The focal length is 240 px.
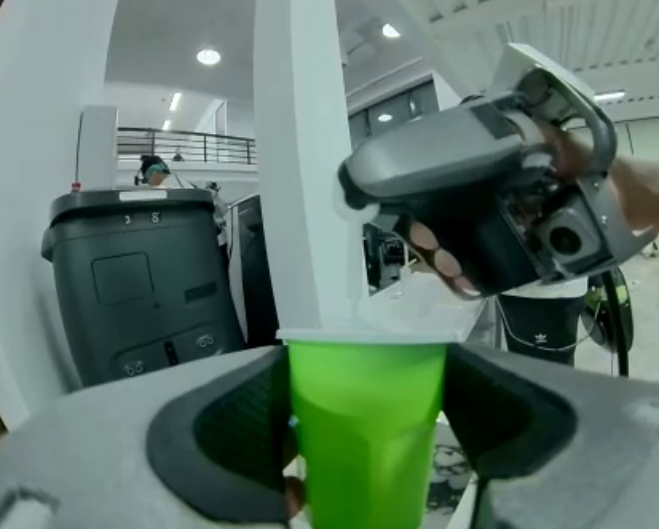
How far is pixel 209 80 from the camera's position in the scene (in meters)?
4.211

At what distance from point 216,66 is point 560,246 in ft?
19.975

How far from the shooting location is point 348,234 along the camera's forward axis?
691mm

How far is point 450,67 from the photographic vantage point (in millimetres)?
1801

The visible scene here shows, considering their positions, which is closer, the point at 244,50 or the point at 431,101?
the point at 244,50

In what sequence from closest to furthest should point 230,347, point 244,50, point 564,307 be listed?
point 564,307, point 230,347, point 244,50

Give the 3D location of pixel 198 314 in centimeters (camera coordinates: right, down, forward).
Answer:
(-41.7, 16.2, 74.4)

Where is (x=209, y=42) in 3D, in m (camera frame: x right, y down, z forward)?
(-2.443, -4.010, 3.280)

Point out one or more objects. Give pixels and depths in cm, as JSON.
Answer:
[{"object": "green cup", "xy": [364, 435], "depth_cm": 7.3}]

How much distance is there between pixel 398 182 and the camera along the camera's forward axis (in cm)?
8.7

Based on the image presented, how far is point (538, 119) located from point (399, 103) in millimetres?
6594

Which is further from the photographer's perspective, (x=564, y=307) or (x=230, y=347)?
(x=230, y=347)

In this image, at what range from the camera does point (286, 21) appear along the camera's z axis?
0.518m

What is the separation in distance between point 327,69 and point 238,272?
100.8 cm

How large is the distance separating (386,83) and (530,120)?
250.47 inches

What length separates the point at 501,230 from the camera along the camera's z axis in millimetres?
120

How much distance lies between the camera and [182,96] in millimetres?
4432

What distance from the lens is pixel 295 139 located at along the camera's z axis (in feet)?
1.864
